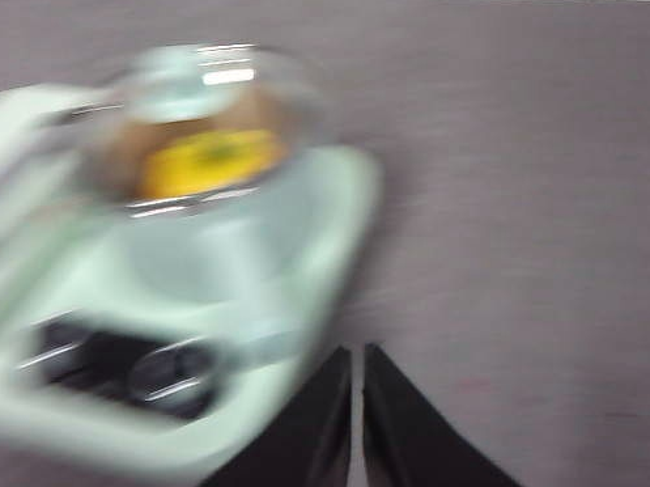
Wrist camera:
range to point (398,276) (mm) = 447
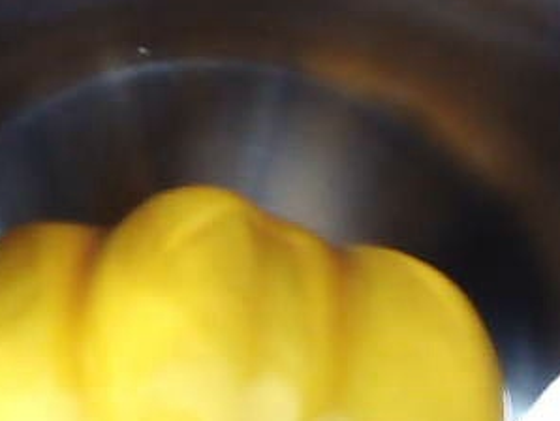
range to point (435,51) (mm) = 122
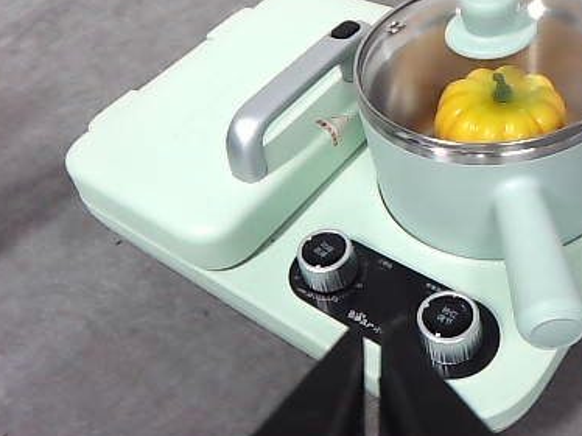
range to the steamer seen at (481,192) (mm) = 354
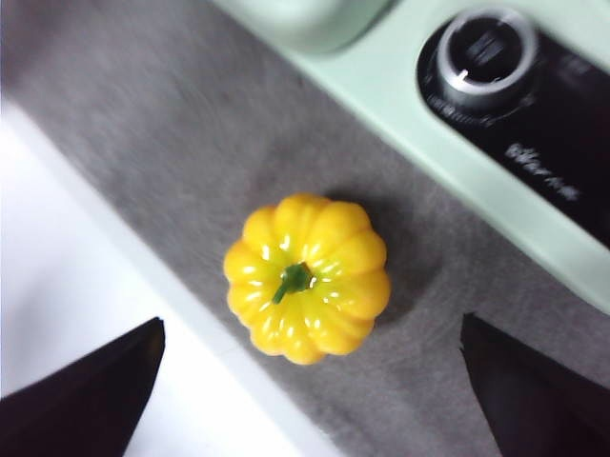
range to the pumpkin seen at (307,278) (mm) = 194
